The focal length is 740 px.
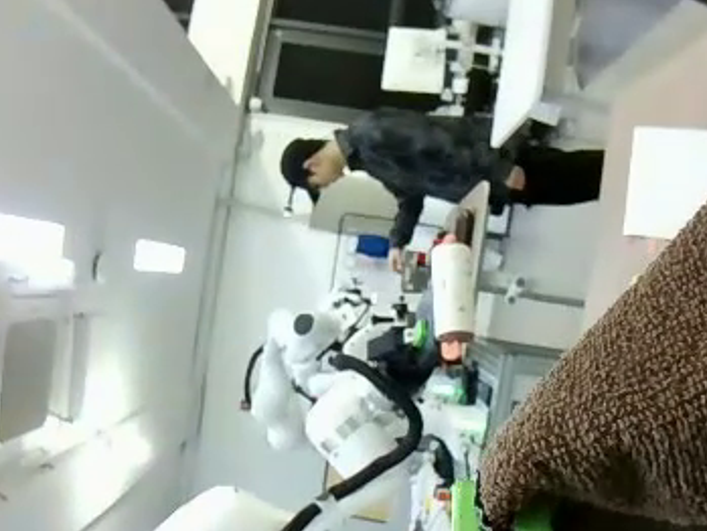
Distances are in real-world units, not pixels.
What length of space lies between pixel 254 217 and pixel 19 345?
9.925 feet

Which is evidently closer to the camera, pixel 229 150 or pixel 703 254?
pixel 703 254

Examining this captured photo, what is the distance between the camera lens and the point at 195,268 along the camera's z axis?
5.11 metres

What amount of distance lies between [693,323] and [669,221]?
58.3cm

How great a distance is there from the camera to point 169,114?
422.4 centimetres

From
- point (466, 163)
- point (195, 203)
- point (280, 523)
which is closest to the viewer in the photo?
point (280, 523)

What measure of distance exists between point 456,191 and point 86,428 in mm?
2194

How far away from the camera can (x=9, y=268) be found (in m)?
2.63

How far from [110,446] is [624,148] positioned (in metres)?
3.50

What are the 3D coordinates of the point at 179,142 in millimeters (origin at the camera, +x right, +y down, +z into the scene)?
(-1081, -770, 4483)

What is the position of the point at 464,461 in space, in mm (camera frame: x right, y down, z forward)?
(358, 623, 2292)

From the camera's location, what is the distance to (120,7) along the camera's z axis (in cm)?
330.9

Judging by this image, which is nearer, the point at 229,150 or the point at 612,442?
the point at 612,442

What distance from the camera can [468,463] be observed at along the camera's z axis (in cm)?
228.2

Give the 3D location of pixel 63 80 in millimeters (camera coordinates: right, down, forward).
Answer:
(-1203, -785, 2871)

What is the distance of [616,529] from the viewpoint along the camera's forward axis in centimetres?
12.4

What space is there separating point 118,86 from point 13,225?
1.12 metres

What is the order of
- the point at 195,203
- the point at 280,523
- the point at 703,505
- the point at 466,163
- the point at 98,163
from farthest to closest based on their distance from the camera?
the point at 195,203
the point at 98,163
the point at 466,163
the point at 280,523
the point at 703,505

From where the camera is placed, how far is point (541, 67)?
1.72 metres

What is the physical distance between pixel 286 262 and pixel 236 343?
727 millimetres

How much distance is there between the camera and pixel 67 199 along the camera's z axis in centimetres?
305.9

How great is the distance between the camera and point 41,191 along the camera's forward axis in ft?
9.22

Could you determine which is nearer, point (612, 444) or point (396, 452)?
point (612, 444)
